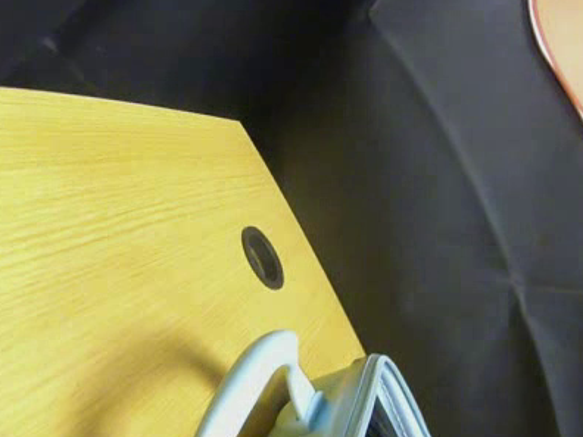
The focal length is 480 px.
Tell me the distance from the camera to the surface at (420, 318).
45.5 centimeters
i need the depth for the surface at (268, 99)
47.4 centimeters
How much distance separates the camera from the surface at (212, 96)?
48.6 centimeters
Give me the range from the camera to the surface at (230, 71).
47.9 centimeters
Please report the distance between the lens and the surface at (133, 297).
19.6 centimeters
